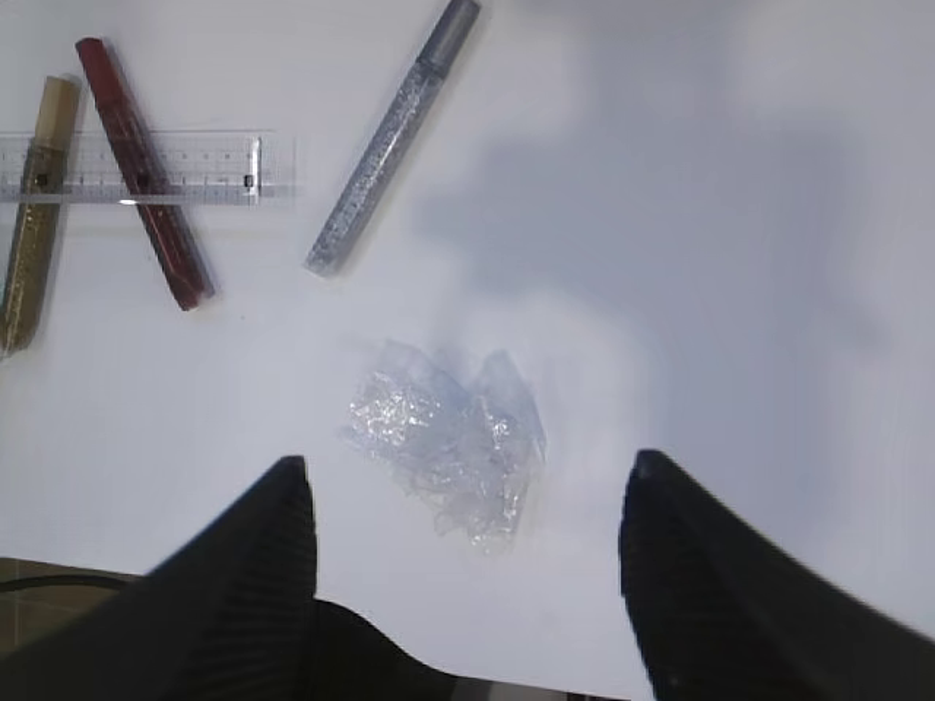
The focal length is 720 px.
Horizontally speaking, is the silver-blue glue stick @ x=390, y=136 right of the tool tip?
No
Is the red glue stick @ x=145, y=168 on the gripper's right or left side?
Left
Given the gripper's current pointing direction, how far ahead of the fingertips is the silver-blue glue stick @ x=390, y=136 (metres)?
Around 0.203 metres
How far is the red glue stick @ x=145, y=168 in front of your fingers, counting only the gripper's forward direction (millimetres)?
Around 225 millimetres
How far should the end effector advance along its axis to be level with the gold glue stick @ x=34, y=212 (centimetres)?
Around 22.4 centimetres
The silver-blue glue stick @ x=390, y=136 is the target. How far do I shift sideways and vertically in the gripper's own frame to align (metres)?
Left 0.026 metres, then up 0.021 metres
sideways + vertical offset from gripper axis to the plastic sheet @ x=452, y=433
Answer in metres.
Left 0.002 metres, then down 0.095 metres
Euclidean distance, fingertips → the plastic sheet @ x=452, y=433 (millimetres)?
Around 185 millimetres
